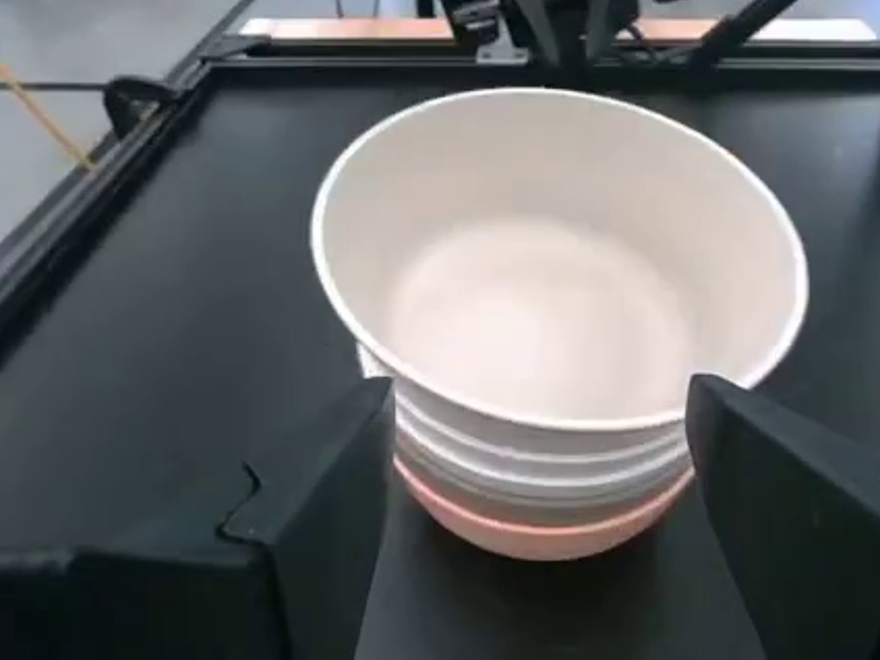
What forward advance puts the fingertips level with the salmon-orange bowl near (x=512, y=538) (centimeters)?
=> 10.5 centimetres.
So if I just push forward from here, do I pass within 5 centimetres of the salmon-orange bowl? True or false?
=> False.
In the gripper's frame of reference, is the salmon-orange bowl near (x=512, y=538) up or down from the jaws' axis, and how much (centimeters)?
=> Down by 11.4 centimetres.
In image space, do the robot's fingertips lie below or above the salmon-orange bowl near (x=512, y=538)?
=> Above.
